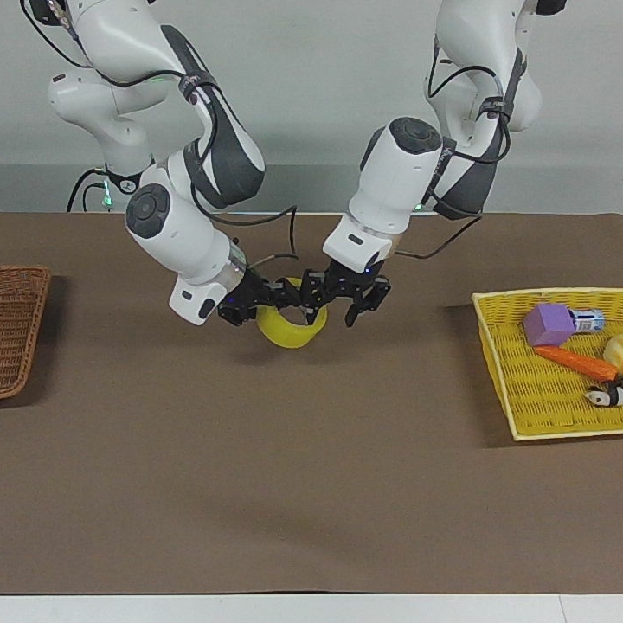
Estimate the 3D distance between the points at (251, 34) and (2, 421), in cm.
123.3
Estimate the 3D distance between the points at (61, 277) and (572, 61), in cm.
159.8
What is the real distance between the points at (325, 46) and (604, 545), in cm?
141.4
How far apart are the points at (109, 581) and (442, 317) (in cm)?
75.6
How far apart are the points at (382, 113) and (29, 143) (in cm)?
120.3
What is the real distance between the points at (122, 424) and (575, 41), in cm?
164.5
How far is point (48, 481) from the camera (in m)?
0.869
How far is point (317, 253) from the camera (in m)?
1.178
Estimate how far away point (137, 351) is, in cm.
101.8
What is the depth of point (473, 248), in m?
1.177
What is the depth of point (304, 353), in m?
1.019
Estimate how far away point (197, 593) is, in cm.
77.6
